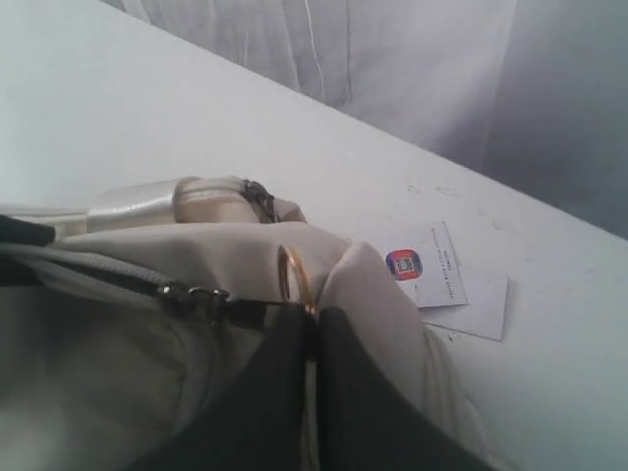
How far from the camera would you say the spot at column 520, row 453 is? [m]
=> 0.282m
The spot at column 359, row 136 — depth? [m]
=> 0.417m
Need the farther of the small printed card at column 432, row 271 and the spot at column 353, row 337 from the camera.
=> the small printed card at column 432, row 271
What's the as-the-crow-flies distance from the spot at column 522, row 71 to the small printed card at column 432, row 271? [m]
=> 0.184m
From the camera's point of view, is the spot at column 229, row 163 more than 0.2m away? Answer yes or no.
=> yes
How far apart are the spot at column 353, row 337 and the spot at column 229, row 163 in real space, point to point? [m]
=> 0.338m
